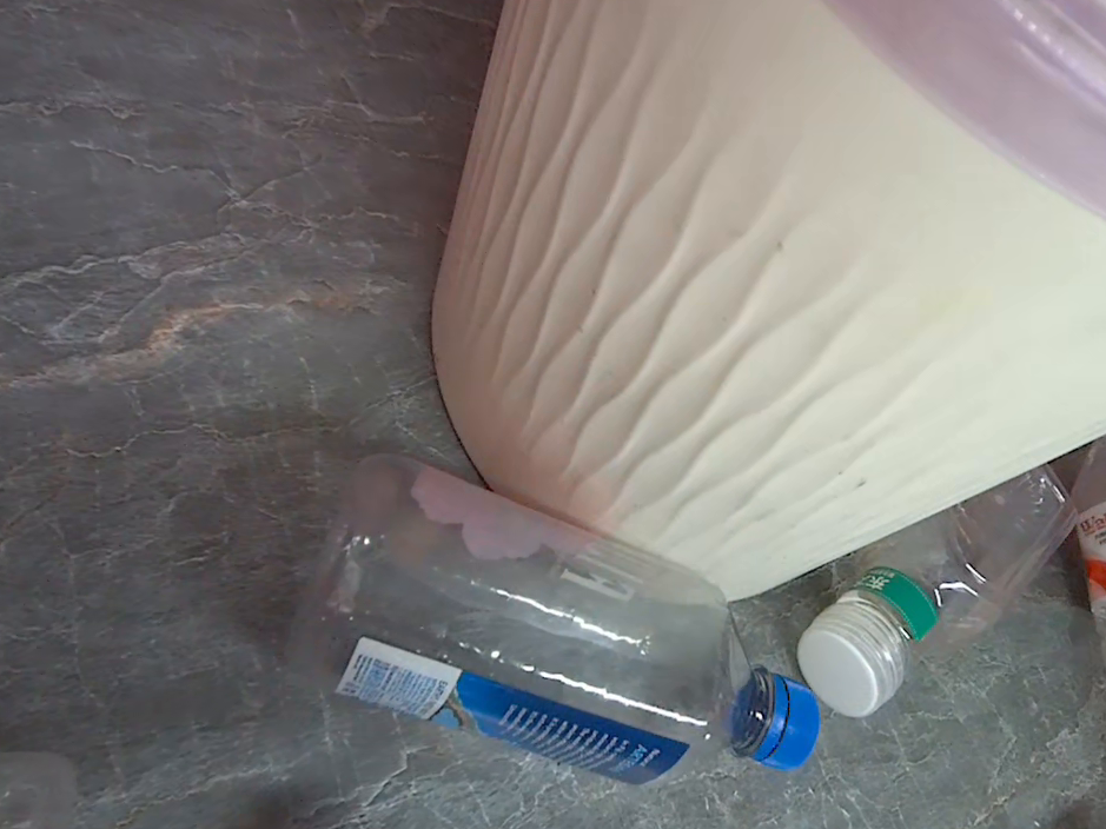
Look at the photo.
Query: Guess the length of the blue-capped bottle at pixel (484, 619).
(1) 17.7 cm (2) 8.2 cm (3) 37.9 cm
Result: (1)
